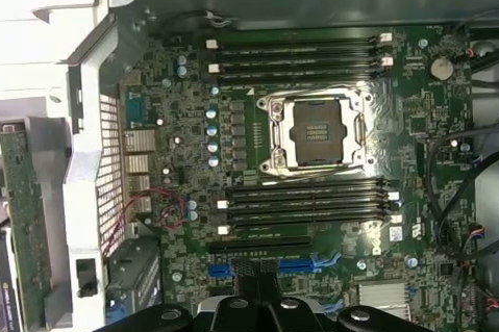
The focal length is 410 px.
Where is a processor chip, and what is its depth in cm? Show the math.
Location: (318, 132)
Edge pixels: (316, 100), (319, 164)
Size in pixels = √((319 - 316)² + (164 - 100)²) = 64 px
Real size ≈ 5.6 cm
Distance from the camera = focal length · real size / size in pixels = 410 · 5.6 / 64 = 35.9 cm
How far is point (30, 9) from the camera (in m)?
0.209
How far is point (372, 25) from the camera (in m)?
0.358
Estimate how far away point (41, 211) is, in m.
0.351
